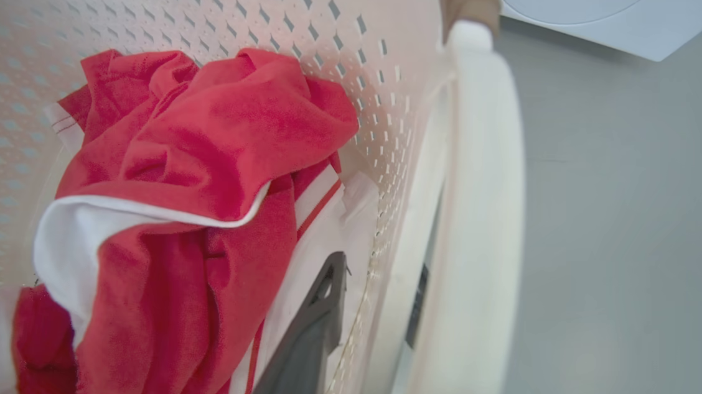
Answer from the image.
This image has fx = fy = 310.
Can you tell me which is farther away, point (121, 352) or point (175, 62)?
Point (175, 62), it's more distant.
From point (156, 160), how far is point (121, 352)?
Somewhere around 2.8 inches.
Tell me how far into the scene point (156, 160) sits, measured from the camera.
About 4.5 inches.
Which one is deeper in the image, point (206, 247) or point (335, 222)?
That's point (335, 222).
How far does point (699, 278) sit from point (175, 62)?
Best guess: 13.4 inches.
